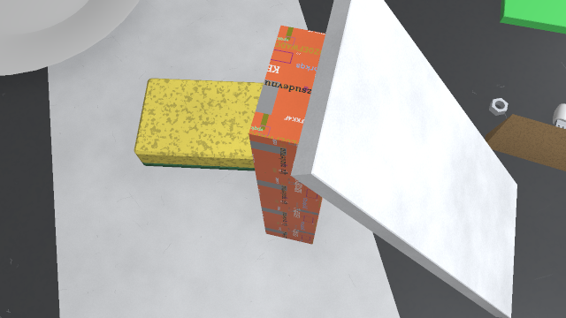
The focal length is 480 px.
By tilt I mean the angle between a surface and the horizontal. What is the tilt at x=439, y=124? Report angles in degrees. 51°.
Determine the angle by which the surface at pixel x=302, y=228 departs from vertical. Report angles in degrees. 0°.
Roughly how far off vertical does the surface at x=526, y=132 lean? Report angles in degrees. 0°.
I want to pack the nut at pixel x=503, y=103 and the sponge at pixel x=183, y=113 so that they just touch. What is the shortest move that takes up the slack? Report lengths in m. 0.187 m.
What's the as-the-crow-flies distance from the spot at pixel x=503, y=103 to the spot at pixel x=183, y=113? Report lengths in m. 0.275 m.
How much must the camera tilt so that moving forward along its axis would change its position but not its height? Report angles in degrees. 67°.
